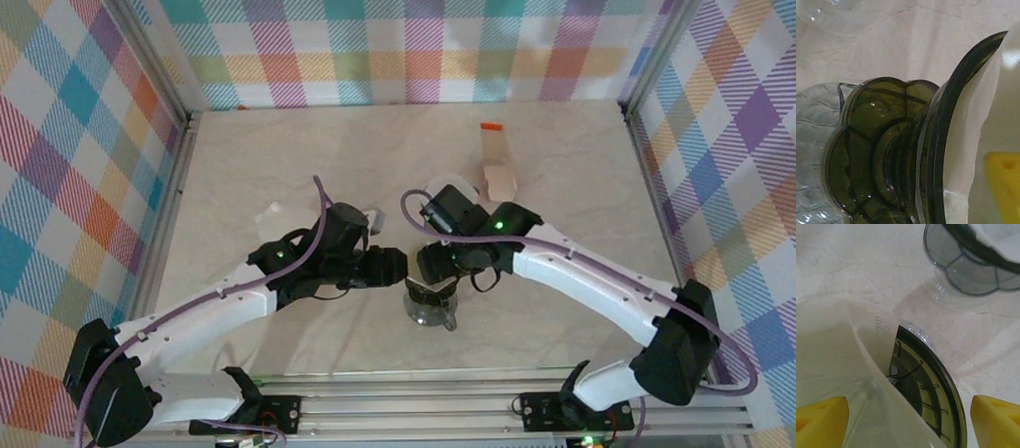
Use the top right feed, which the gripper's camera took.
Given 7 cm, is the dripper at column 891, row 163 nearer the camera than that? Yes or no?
no

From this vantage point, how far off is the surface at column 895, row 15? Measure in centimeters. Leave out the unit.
30.8

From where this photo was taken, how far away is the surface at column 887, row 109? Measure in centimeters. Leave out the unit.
17.4

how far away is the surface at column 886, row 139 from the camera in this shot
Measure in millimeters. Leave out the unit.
170

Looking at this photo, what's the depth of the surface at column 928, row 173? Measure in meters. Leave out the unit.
0.094

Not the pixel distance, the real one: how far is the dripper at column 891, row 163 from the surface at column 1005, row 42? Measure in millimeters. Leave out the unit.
80

